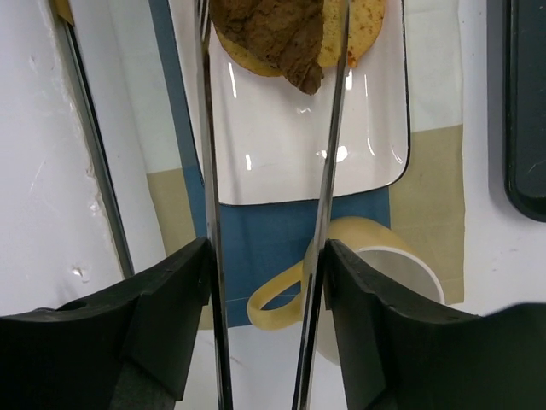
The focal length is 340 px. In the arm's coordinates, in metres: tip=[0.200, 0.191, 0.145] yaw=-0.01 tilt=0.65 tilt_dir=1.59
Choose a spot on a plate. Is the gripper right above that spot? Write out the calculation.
Plate: at (271, 127)
Where the gripper would land: (276, 197)
Error right in the image: about -0.005 m
Error up in the image: about 0.051 m
Image right, in the arm's axes = (cos(yaw), sin(yaw)) = (cos(-0.01), sin(-0.01)) = (1.000, -0.010)
Image up, in the arm's axes = (-sin(yaw), cos(yaw)) = (0.010, 1.000)
Move = error right * image right + error up * image up = -0.005 * (1.000, -0.010) + 0.051 * (0.010, 1.000) = (-0.004, 0.051) m
Goal = tip + move = (0.200, 0.191) + (-0.004, 0.051) = (0.196, 0.242) m
Distance to move = sqrt((-0.004)^2 + 0.051^2) = 0.051 m
Lined up (within 0.02 m)? 0.051 >= 0.02, so no
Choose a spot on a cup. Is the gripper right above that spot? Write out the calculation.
Cup: at (372, 241)
Where the gripper would land: (276, 197)
Error right in the image: about 0.056 m
Error up in the image: about -0.011 m
Image right, in the arm's axes = (cos(yaw), sin(yaw)) = (cos(-0.01), sin(-0.01)) = (1.000, -0.010)
Image up, in the arm's axes = (-sin(yaw), cos(yaw)) = (0.010, 1.000)
Move = error right * image right + error up * image up = 0.056 * (1.000, -0.010) + (-0.011) * (0.010, 1.000) = (0.056, -0.012) m
Goal = tip + move = (0.200, 0.191) + (0.056, -0.012) = (0.256, 0.179) m
Distance to move = sqrt(0.056^2 + (-0.012)^2) = 0.057 m
Lined up (within 0.02 m)? 0.057 >= 0.02, so no
